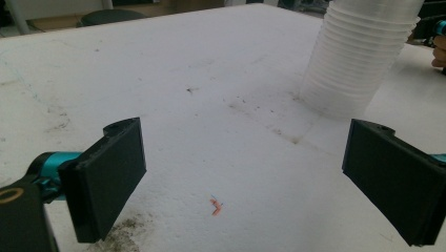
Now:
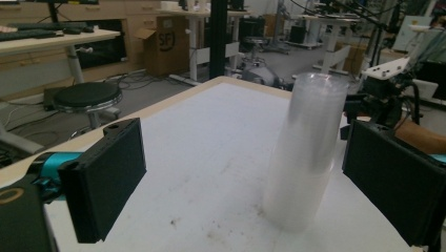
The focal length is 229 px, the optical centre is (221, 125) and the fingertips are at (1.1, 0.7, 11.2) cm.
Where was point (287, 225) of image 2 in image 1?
[329, 113]
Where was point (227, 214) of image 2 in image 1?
[255, 94]
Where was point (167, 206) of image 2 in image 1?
[185, 78]
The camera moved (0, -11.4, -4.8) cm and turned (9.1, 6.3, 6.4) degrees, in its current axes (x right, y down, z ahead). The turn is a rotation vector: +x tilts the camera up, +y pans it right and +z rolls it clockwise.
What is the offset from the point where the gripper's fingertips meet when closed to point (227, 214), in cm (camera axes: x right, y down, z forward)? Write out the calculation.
Same point in image 1: (255, 94)
Lens distortion: small
Without the rotation = (255, 94) rotated by (-9.1, -6.3, -6.4) degrees = (228, 129)
Shift in y = 129 - 214 = -85 px
Pixels from centre = 129 - 125 = 4 px
Depth = (focal length * move down - pixels from centre * move ahead) / shift = (229 * (-11.4) - 4 * (-4.8)) / (-85) = (-2610.6 - (-19.2)) / (-85) = -2591.4 / (-85) = 30.5 cm
Right of the camera = (x - centre x) * depth / focal length = (227 - 221) * 30.5 / 229 = 0.8 cm
Down from the camera = (y - centre y) * depth / focal length = (214 - 125) * 30.5 / 229 = 11.9 cm
Offset = (right, down, depth) - fingertips = (0.8, 11.9, 30.5) - (1.1, 0.7, 11.2) = (-0.3, 11.2, 19.3) cm
Between the fingers? no
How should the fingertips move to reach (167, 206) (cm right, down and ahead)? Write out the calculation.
Same point in image 1: (185, 78)
Lens distortion: small
Without the rotation = (185, 78) rotated by (-9.1, -6.3, -6.4) degrees = (156, 120)
Shift in y = 120 - 206 = -86 px
Pixels from centre = 120 - 125 = -5 px
Depth = (focal length * move down - pixels from centre * move ahead) / shift = (229 * (-11.4) - (-5) * (-4.8)) / (-86) = (-2610.6 - 24) / (-86) = -2634.6 / (-86) = 30.6 cm
Right of the camera = (x - centre x) * depth / focal length = (167 - 221) * 30.6 / 229 = -7.2 cm
Down from the camera = (y - centre y) * depth / focal length = (206 - 125) * 30.6 / 229 = 10.8 cm
Offset = (right, down, depth) - fingertips = (-7.2, 10.8, 30.6) - (1.1, 0.7, 11.2) = (-8.3, 10.1, 19.4) cm
Between the fingers? no
